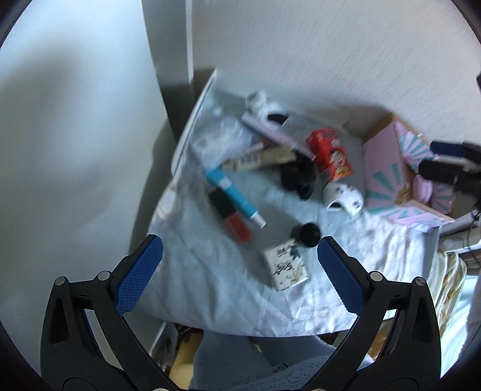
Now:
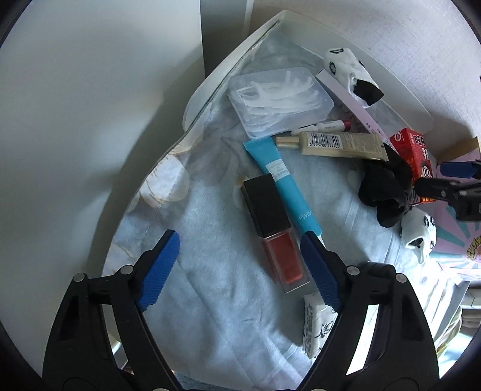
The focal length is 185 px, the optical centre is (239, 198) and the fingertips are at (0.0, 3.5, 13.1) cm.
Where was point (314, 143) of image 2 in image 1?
[243, 164]
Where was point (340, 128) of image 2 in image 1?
[260, 148]
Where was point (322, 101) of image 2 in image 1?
[245, 135]
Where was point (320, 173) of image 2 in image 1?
[252, 179]
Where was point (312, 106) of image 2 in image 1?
[239, 140]
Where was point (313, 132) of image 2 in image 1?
[241, 157]
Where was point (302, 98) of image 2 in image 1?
[233, 137]
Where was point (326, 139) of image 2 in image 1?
[250, 159]
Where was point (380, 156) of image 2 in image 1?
[288, 159]
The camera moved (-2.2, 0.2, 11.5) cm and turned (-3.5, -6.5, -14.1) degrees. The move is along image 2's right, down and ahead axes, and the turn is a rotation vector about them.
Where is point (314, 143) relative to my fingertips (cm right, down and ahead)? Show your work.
Same point in image 1: (243, 164)
Lens distortion: too large to triangulate
Depth ≈ 14.9 cm
Right of the camera ≈ 6.6 cm
Down from the camera ≈ -4.8 cm
From the fingertips = (right, down, depth) - fingertips = (6.6, -4.8, 14.9) - (0.0, 3.5, 13.1) = (6.6, -8.3, 1.8) cm
Between the fingers? no
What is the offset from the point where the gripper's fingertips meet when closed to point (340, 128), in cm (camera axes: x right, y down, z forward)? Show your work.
Same point in image 1: (260, 148)
Lens distortion: too large to triangulate
Depth ≈ 15.8 cm
Right of the camera ≈ 10.2 cm
Down from the camera ≈ -7.1 cm
From the fingertips = (right, down, depth) - fingertips = (10.2, -7.1, 15.8) - (0.0, 3.5, 13.1) = (10.2, -10.6, 2.7) cm
Between the fingers? no
